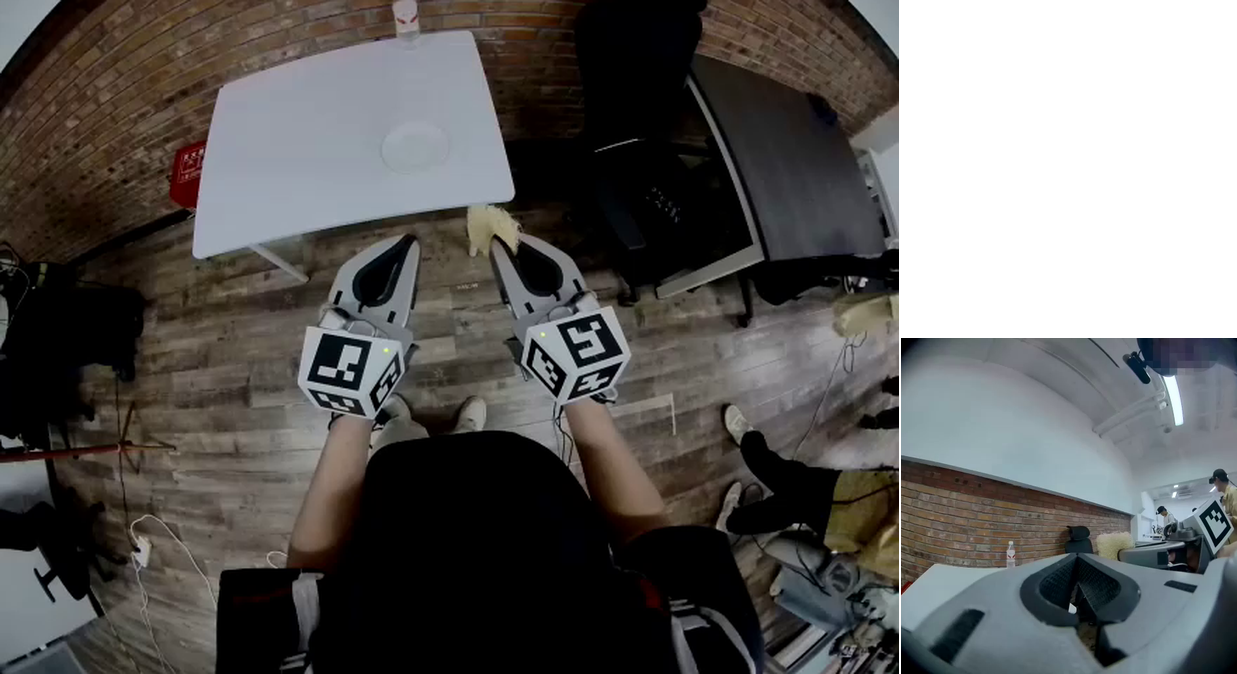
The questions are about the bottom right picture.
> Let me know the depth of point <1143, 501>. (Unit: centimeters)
Estimated at 233.5cm.
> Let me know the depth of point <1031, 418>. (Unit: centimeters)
Estimated at 77.7cm.
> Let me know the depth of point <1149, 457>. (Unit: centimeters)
Estimated at 217.4cm.
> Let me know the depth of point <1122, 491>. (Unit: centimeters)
Estimated at 188.4cm.
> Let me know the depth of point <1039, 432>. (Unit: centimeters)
Estimated at 82.6cm.
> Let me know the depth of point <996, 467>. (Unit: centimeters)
Estimated at 58.8cm.
